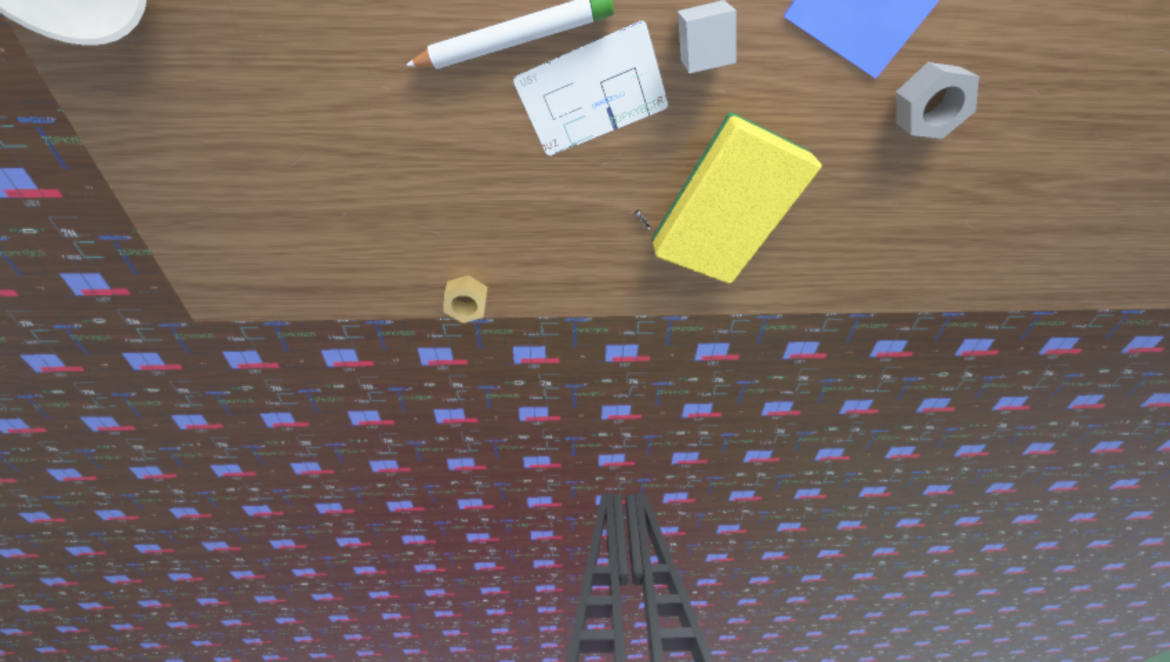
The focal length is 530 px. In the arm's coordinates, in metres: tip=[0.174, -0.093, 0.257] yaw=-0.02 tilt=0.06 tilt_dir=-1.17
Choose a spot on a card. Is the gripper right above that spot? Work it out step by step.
Card: pixel (593, 88)
Where the gripper would land: (577, 87)
Offset right in the image ~ 0.010 m
Offset up in the image ~ -0.001 m
Image right, in the arm's axes = (cos(yaw), sin(yaw)) = (cos(-0.02), sin(-0.02)) = (1.000, -0.020)
Image up, in the arm's axes = (-sin(yaw), cos(yaw)) = (0.020, 1.000)
Move = offset right * image right + offset up * image up = 0.010 * (1.000, -0.020) + (-0.001) * (0.020, 1.000) = (0.010, -0.001) m
Target = tip + move = (0.174, -0.093) + (0.010, -0.001) = (0.184, -0.094) m
Length of the move = sqrt(0.010**2 + (-0.001)**2) = 0.010 m
Lined up (within 0.02 m)? 0.010 < 0.02, so yes
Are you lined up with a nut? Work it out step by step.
Nut: pixel (465, 308)
Where the gripper would land: (577, 87)
Offset right in the image ~ -0.094 m
Offset up in the image ~ -0.171 m
Image right, in the arm's axes = (cos(yaw), sin(yaw)) = (cos(-0.02), sin(-0.02)) = (1.000, -0.020)
Image up, in the arm's axes = (-sin(yaw), cos(yaw)) = (0.020, 1.000)
Move = offset right * image right + offset up * image up = -0.094 * (1.000, -0.020) + (-0.171) * (0.020, 1.000) = (-0.097, -0.169) m
Target = tip + move = (0.174, -0.093) + (-0.097, -0.169) = (0.077, -0.262) m
Length of the move = sqrt((-0.097)**2 + (-0.169)**2) = 0.195 m
Lined up (within 0.02 m)? 0.195 >= 0.02, so no
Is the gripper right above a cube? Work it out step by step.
Cube: pixel (708, 36)
Where the gripper would land: (577, 87)
Offset right in the image ~ 0.071 m
Offset up in the image ~ 0.033 m
Image right, in the arm's axes = (cos(yaw), sin(yaw)) = (cos(-0.02), sin(-0.02)) = (1.000, -0.020)
Image up, in the arm's axes = (-sin(yaw), cos(yaw)) = (0.020, 1.000)
Move = offset right * image right + offset up * image up = 0.071 * (1.000, -0.020) + 0.033 * (0.020, 1.000) = (0.072, 0.032) m
Target = tip + move = (0.174, -0.093) + (0.072, 0.032) = (0.246, -0.061) m
Length of the move = sqrt(0.072**2 + 0.032**2) = 0.079 m
Lined up (within 0.02 m)? 0.079 >= 0.02, so no
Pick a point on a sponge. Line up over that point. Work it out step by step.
Sponge: pixel (733, 199)
Where the gripper would land: (577, 87)
Offset right in the image ~ 0.105 m
Offset up in the image ~ -0.067 m
Image right, in the arm's axes = (cos(yaw), sin(yaw)) = (cos(-0.02), sin(-0.02)) = (1.000, -0.020)
Image up, in the arm's axes = (-sin(yaw), cos(yaw)) = (0.020, 1.000)
Move = offset right * image right + offset up * image up = 0.105 * (1.000, -0.020) + (-0.067) * (0.020, 1.000) = (0.104, -0.069) m
Target = tip + move = (0.174, -0.093) + (0.104, -0.069) = (0.278, -0.162) m
Length of the move = sqrt(0.104**2 + (-0.069)**2) = 0.125 m
Lined up before moving (within 0.02 m)? 0.125 >= 0.02, so no
